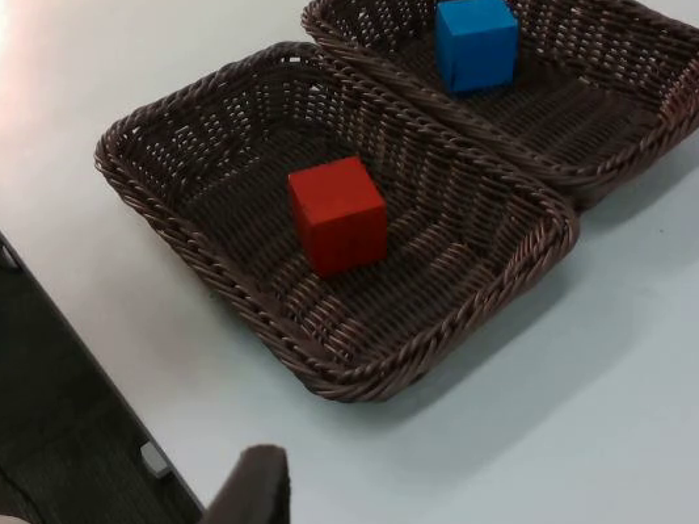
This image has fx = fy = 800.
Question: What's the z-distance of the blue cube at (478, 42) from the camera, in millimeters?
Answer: 597 millimeters

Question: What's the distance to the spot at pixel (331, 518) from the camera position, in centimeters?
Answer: 40.9 centimeters

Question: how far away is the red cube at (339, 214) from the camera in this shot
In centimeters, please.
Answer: 47.8 centimeters

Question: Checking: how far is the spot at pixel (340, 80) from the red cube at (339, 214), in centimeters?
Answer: 14.5 centimeters

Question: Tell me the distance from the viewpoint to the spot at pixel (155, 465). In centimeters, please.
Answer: 124.8 centimeters

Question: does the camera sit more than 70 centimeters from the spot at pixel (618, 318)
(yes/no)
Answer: No

